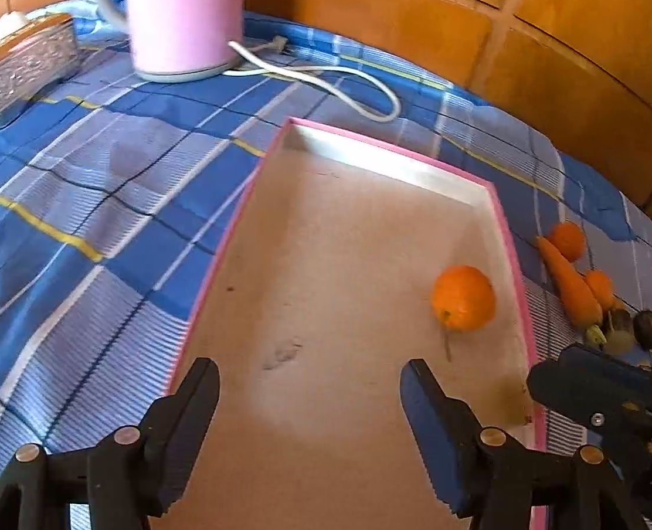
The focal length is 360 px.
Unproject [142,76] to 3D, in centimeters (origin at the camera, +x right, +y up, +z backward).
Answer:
(-22.1, 23.2, -35.5)

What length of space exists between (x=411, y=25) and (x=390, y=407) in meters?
0.49

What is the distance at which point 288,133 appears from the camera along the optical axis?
27.9 centimetres

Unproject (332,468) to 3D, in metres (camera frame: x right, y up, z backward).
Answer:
(0.004, -0.097, -0.153)

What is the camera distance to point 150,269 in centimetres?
20.3

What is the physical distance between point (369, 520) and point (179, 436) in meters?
0.12

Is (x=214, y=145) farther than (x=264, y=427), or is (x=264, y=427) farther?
(x=214, y=145)

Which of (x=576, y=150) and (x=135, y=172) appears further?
(x=576, y=150)

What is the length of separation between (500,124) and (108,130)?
482 mm

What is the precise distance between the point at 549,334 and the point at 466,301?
4.37 inches

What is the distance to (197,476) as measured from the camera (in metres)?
0.14

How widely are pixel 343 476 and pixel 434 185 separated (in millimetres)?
243

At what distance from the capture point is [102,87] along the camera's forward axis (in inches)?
13.37

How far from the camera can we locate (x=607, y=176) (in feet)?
1.49

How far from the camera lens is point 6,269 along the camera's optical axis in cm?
17.1

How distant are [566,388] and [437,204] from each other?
205 mm

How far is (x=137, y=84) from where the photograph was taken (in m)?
0.35

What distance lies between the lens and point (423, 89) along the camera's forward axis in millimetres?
467

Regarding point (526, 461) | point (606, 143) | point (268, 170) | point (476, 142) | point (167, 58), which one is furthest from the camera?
point (606, 143)

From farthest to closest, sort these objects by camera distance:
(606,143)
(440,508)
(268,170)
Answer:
(606,143), (268,170), (440,508)

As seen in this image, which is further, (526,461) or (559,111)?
(559,111)

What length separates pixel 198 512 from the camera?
12.5 cm

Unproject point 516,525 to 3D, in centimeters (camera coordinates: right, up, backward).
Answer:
(3.6, -4.7, -4.7)
